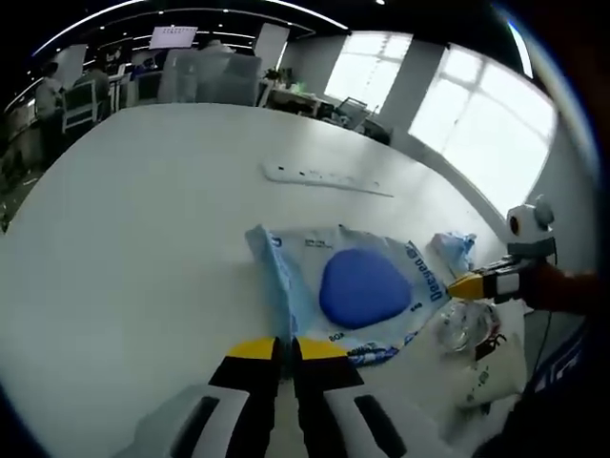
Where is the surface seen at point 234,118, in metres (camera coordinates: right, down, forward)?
(-0.162, -0.314, 0.431)

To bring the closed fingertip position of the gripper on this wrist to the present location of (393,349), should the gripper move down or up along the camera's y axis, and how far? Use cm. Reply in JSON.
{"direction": "down", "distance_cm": 3.9}

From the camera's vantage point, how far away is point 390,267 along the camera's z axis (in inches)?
6.92

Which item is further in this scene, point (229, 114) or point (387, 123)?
point (387, 123)

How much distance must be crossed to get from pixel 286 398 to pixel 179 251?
0.474 feet

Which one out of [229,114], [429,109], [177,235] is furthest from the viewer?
[429,109]

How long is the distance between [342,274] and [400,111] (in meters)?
2.862

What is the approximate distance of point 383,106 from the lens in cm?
220.2

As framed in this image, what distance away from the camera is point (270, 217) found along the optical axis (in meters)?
0.213

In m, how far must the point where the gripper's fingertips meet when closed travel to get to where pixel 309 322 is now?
0.011

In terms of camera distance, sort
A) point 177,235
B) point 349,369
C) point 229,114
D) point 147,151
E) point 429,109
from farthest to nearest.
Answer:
point 429,109 > point 229,114 > point 147,151 > point 177,235 > point 349,369

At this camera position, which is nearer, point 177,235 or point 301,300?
point 301,300

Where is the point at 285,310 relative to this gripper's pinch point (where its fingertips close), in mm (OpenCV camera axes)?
(-6, -6, 1)

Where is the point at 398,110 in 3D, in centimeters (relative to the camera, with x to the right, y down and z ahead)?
(133.8, -174.4, 202.0)

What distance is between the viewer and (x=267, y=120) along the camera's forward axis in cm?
46.5

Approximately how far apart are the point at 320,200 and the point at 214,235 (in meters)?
0.141

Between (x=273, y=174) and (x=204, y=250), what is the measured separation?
157 mm

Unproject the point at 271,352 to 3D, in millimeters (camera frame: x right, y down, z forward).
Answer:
(-13, 54, 89)

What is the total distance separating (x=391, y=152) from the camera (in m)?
0.584

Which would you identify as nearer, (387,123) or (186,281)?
(186,281)

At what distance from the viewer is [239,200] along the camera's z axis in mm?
219

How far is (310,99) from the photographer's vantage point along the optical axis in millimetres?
2267

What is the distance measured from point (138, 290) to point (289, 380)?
132 mm

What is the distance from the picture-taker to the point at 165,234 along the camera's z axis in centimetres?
16.3

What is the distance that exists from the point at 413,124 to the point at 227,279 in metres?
2.813

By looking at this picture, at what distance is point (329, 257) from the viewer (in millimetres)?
165

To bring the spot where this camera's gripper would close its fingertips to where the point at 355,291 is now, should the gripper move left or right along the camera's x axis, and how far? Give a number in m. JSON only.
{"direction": "right", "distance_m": 0.047}
